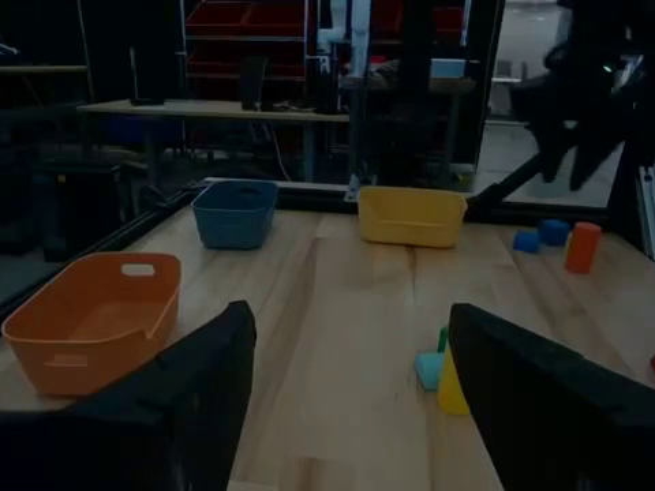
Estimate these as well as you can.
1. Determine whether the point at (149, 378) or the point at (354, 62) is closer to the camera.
the point at (149, 378)
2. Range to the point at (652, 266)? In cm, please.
58.9 centimeters
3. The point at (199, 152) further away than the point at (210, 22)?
yes
